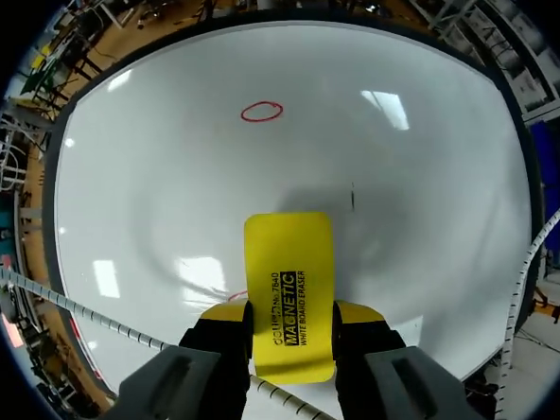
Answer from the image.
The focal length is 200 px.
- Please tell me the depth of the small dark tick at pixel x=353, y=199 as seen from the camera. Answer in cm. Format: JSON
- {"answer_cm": 15.8}
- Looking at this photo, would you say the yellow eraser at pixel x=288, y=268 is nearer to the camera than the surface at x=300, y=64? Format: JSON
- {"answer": true}
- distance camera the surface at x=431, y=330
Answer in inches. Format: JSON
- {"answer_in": 5.8}
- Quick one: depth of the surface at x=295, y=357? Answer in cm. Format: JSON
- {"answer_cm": 8.6}
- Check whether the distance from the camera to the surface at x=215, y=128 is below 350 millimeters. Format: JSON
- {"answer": true}
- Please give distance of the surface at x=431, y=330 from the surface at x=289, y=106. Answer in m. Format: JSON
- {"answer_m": 0.285}
